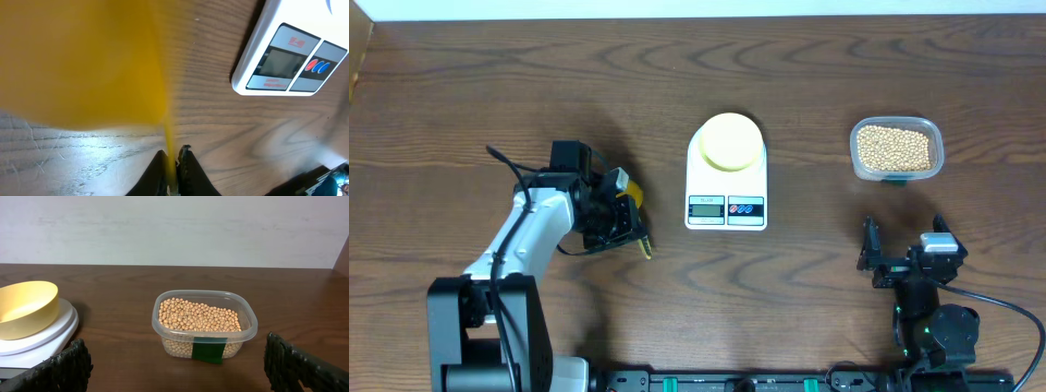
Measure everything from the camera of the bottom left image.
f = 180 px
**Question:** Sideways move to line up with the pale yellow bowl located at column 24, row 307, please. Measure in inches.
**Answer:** left: 10.9 inches

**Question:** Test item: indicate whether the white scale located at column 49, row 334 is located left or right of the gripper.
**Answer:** left

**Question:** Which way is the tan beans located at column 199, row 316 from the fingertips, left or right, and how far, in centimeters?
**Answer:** right: 4.5 centimeters

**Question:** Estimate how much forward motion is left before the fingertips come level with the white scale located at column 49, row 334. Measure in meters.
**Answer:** 0.157 meters

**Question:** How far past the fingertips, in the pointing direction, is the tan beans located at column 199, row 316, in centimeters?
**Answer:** 19.2 centimeters

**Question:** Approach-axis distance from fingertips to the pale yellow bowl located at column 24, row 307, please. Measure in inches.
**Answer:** 8.3 inches

